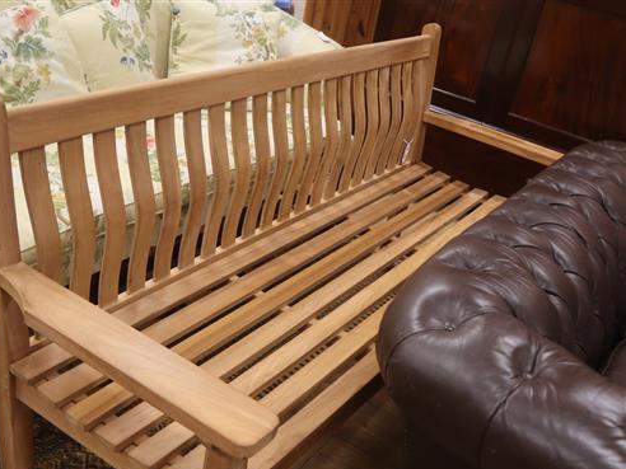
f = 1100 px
| the floral patterned cushion @ (302, 38) minus the bench backrest @ (242, 144) depth | 1.12 m. |
| the seat slat @ (257, 280) depth (from camera) | 2.74 m. |
| the bench backrest @ (242, 144) to the wooden bench @ (208, 280) dist | 0.35 m. |
| distance camera to pixel (9, 285) | 2.21 m. |
| deeper object, pixel (97, 61) vs the wooden bench @ (208, 280) | Pixel (97, 61). |
| the curved top rail of bench @ (195, 93) vs pixel (624, 36) nearer | The curved top rail of bench @ (195, 93). |
| viewer distance to pixel (538, 425) | 1.86 m. |
